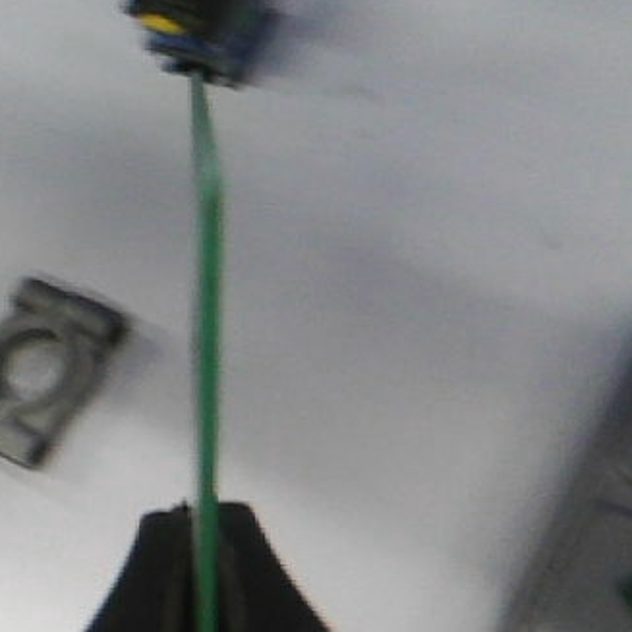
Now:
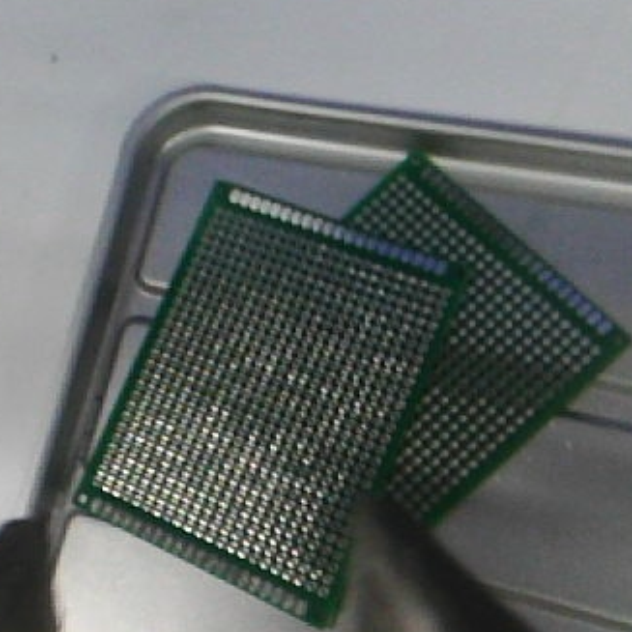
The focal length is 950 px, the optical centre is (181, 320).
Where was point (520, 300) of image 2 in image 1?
out of view
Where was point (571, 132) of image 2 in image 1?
out of view
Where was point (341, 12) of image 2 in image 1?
out of view
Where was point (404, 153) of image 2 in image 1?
out of view
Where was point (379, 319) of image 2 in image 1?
out of view
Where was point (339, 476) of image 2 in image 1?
out of view
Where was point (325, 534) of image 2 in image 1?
out of view
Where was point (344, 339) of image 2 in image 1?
out of view
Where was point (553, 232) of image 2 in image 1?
out of view
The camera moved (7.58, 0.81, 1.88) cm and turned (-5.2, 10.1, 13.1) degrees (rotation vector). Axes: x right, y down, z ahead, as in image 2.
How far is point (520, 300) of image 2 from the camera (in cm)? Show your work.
Match in image 1: out of view, so can't triangulate
Depth ≈ 19.7 cm
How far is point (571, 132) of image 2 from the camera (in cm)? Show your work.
Match in image 1: out of view, so can't triangulate
Depth ≈ 20.5 cm
